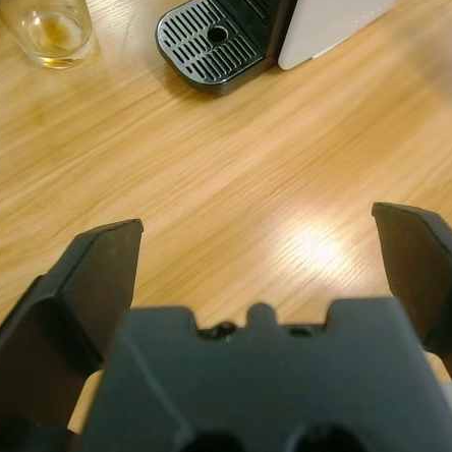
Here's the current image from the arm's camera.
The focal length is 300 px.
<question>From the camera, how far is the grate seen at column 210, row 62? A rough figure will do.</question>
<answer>0.27 meters or so.</answer>
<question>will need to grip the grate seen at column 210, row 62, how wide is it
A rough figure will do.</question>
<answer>I'd put it at 0.08 meters.</answer>
